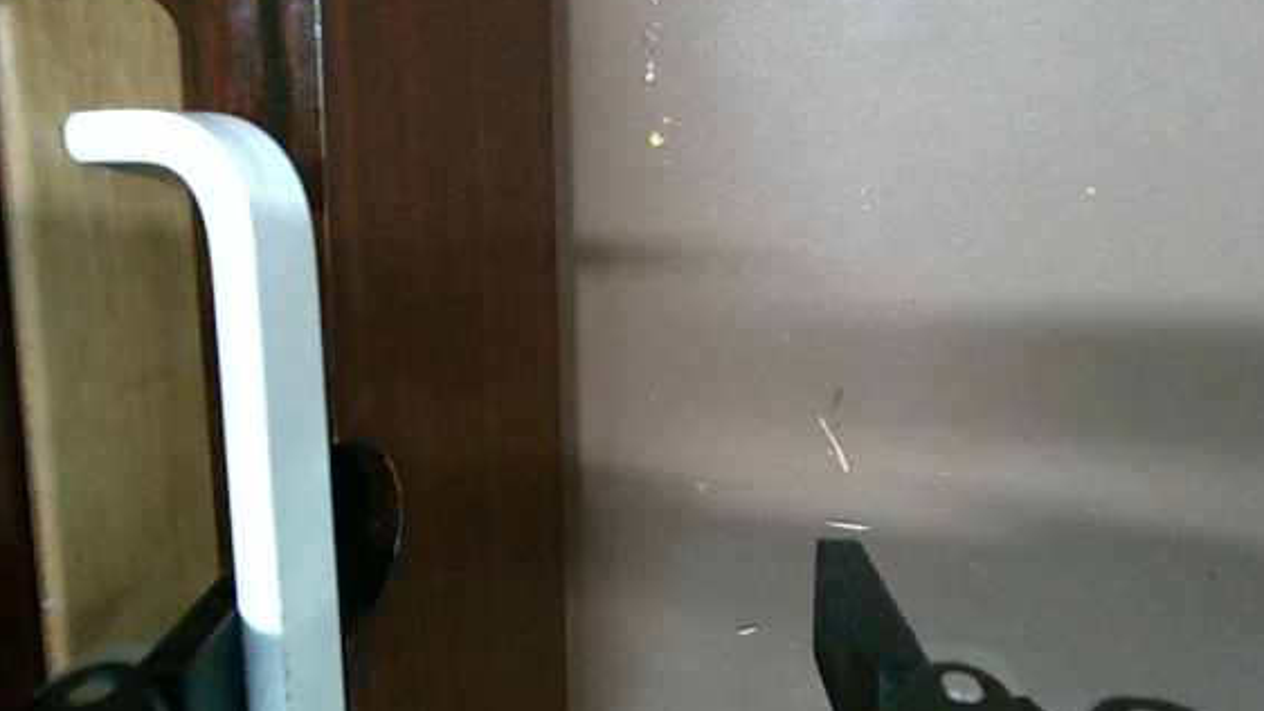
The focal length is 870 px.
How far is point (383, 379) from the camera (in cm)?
18.1
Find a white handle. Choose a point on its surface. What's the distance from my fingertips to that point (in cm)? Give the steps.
Where the fingertips would meet: at (561, 560), depth ~ 16.4 cm
White handle: at (241, 176), depth ~ 11.7 cm
Ahead = object depth - fingertip depth = 11.7 - 16.4 = -4.7 cm
Right of the fingertips ~ -4.0 cm
Down from the fingertips ~ -6.9 cm
Total distance = sqrt(ahead**2 + right**2 + down**2) = sqrt((-4.7)**2 + (-4.0)**2 + (-6.9)**2) = 9.3 cm
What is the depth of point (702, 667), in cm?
26.6
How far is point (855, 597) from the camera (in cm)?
12.6
